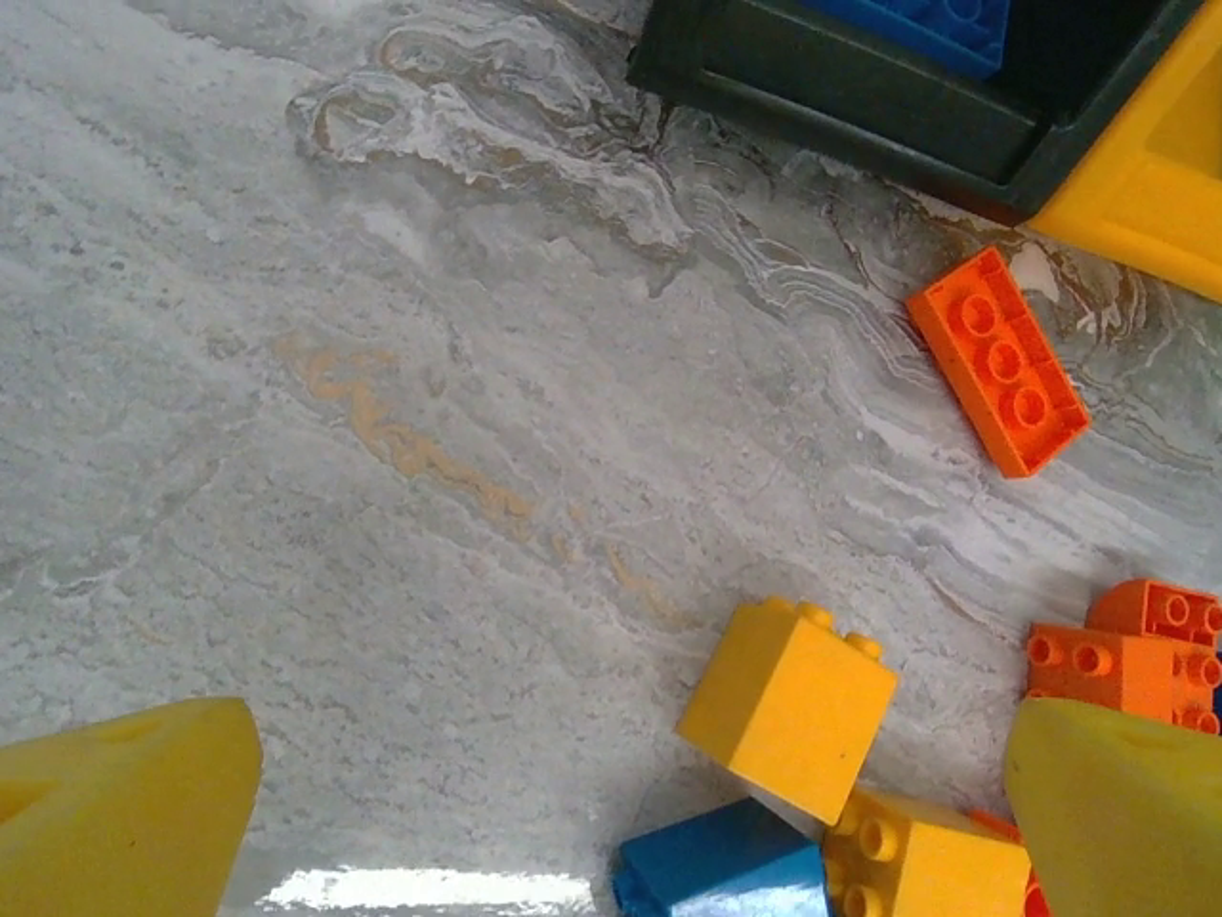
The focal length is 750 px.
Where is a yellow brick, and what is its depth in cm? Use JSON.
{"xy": [791, 698], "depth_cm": 17.1}
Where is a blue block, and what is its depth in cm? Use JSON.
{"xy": [732, 860], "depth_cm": 17.0}
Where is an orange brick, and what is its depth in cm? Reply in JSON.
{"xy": [982, 333], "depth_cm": 22.1}
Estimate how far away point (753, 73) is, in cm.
17.9
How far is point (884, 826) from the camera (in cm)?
18.2
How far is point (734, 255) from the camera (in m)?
0.21
